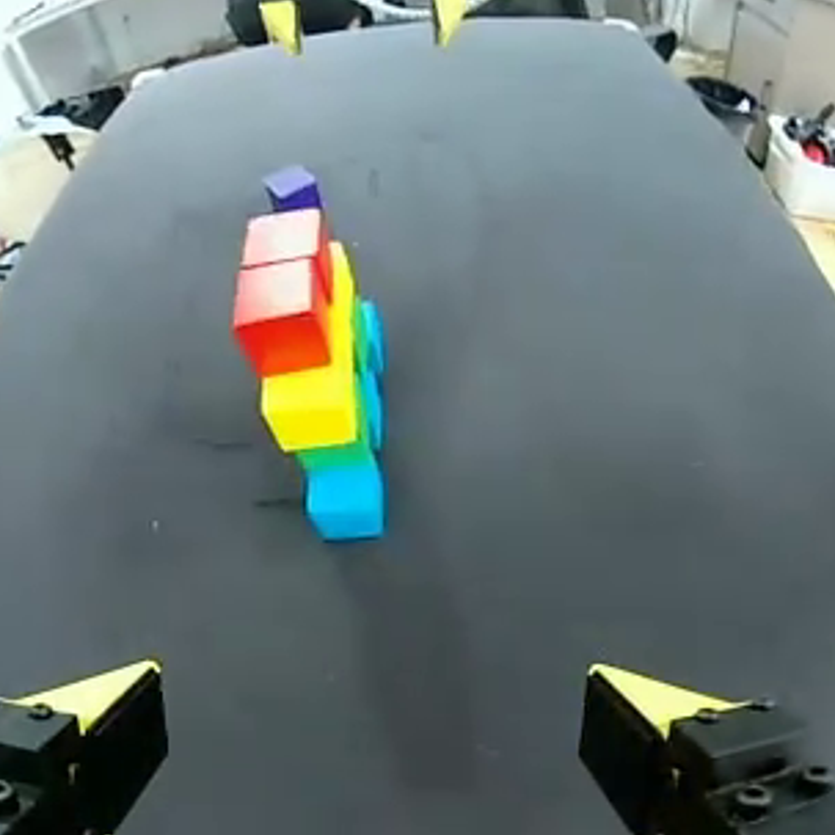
the red cube seen at x=279, y=304 how wide
Report lengths in mm.
32mm
Which of the blue cube seen at x=348, y=502 and the purple cube seen at x=293, y=188 is at the front, depth-wise?
The blue cube
